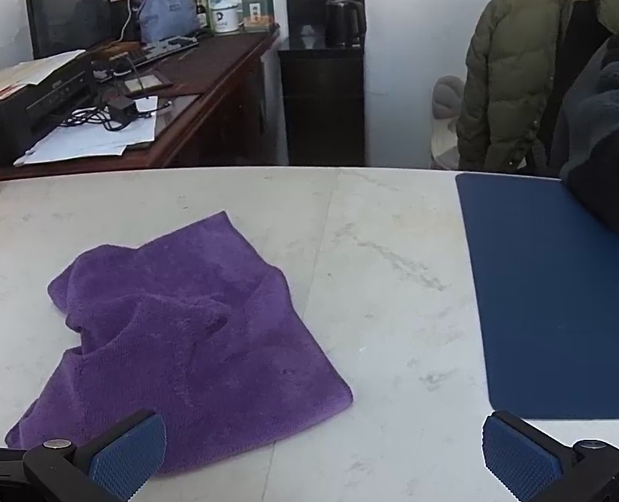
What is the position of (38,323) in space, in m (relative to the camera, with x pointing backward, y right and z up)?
(-0.469, -0.286, -0.071)

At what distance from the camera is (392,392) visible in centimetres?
37.7

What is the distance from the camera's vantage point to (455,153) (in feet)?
6.727

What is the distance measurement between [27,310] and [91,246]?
0.123 metres

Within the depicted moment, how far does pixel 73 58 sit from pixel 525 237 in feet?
3.556

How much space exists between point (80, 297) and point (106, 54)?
1420 millimetres

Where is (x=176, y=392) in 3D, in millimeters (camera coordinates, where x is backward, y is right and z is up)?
(-346, -97, -102)

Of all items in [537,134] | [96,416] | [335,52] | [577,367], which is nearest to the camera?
[96,416]

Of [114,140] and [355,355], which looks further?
[114,140]

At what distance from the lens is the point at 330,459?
331 mm

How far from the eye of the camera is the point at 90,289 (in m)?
0.448

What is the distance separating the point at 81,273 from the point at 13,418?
0.526ft

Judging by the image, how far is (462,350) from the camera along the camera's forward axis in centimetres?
40.5

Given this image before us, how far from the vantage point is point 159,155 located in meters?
0.897

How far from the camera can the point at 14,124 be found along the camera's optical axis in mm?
877

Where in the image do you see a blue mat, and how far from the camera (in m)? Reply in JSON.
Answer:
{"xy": [603, 313], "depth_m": 0.425}

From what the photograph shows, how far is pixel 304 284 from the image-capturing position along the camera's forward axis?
0.492 m

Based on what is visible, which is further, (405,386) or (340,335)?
(340,335)
